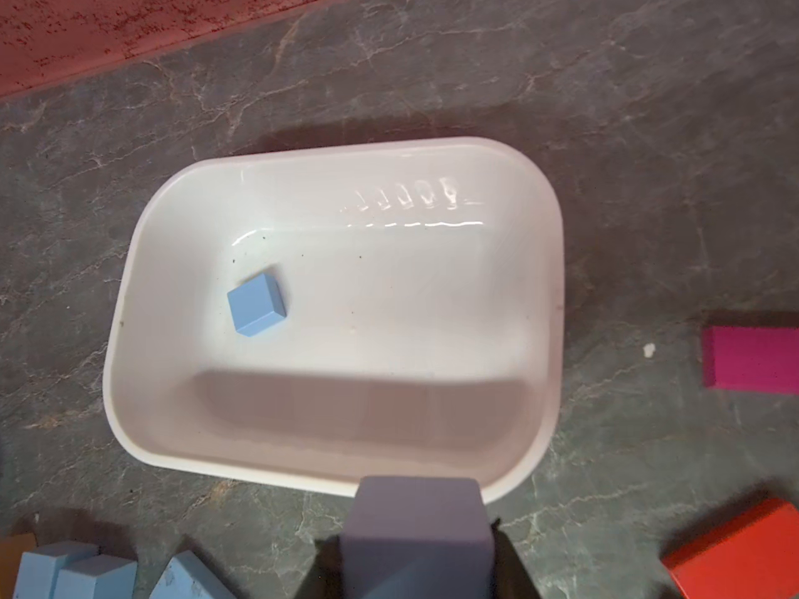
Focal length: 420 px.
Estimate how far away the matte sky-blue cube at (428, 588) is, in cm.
8.1
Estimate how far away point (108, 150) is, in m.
0.375
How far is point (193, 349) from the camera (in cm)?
28.4
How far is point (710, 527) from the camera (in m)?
0.205
